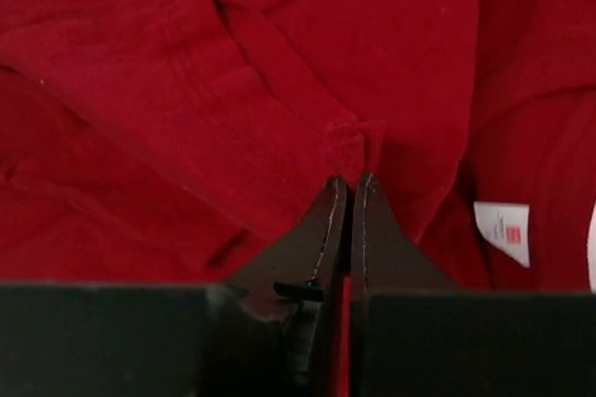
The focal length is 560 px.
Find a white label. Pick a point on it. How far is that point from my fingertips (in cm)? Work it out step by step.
Where the fingertips would meet: at (354, 192), depth: about 14.9 cm
White label: at (501, 233), depth: about 23.5 cm
Ahead = object depth - fingertip depth = 23.5 - 14.9 = 8.6 cm
Right of the fingertips: about 5.9 cm
Down from the fingertips: about 2.7 cm
Distance = sqrt(ahead^2 + right^2 + down^2) = sqrt(8.6^2 + 5.9^2 + 2.7^2) = 10.8 cm
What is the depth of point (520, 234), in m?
0.23
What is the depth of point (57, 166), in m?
0.26
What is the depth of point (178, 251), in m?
0.25
